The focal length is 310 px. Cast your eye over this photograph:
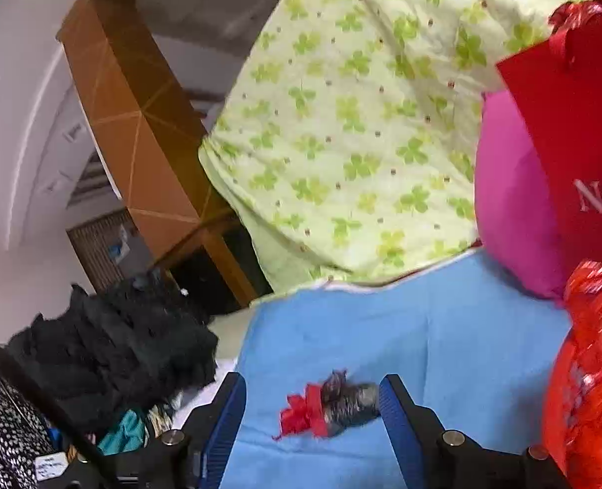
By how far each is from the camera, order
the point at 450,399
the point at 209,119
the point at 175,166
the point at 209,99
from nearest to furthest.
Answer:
the point at 450,399 < the point at 175,166 < the point at 209,99 < the point at 209,119

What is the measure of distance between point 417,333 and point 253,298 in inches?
31.17

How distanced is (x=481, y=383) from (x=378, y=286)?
53.6cm

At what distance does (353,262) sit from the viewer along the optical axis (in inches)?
36.31

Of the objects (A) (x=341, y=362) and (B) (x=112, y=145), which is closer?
(A) (x=341, y=362)

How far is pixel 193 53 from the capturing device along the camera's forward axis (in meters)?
2.537

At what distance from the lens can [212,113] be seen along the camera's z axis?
13.252 ft

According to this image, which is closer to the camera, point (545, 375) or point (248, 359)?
point (545, 375)

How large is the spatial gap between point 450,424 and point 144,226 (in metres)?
1.359

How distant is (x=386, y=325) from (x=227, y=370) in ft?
1.592

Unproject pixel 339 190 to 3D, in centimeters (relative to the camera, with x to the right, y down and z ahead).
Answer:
(13.2, -18.7, 103.6)

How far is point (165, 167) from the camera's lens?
1.118 meters

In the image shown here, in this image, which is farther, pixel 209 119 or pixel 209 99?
pixel 209 119

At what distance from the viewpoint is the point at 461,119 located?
2.240 ft

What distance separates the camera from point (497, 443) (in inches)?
7.71

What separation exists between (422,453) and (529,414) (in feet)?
0.854

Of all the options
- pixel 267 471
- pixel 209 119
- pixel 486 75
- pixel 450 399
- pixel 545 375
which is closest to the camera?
pixel 545 375

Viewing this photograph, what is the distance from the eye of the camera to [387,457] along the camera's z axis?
259 mm

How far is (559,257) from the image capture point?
0.299 meters

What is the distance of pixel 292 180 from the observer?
1104mm

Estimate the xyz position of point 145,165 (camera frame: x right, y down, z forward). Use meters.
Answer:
(-0.657, -0.361, 1.152)

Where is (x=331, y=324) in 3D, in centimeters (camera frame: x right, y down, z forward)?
(7.3, 18.8, 69.7)

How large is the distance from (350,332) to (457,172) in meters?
0.598
